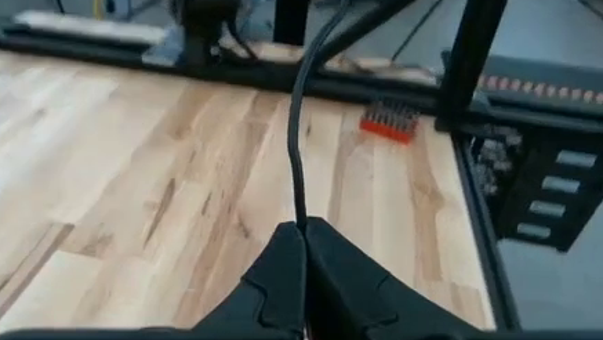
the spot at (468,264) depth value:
42 cm
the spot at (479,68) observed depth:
58 cm
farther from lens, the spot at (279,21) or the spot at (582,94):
the spot at (582,94)
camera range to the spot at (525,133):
62 cm
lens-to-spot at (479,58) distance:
57 cm
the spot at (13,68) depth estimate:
61 cm
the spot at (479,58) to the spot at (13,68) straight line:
64 cm
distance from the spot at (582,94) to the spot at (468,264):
258 cm
